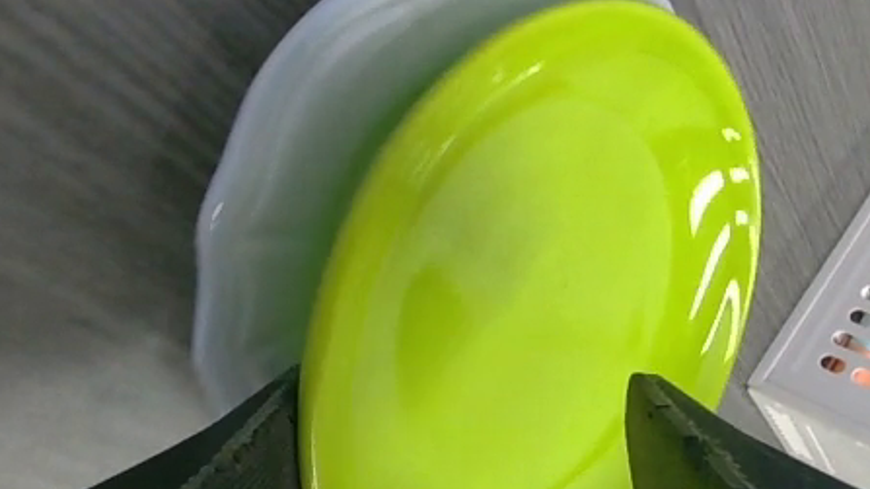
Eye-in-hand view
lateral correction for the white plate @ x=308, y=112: left 1.1 inches
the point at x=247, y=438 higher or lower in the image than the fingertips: lower
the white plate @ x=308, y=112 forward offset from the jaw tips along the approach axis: 1.0 inches
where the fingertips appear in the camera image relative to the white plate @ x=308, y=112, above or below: below
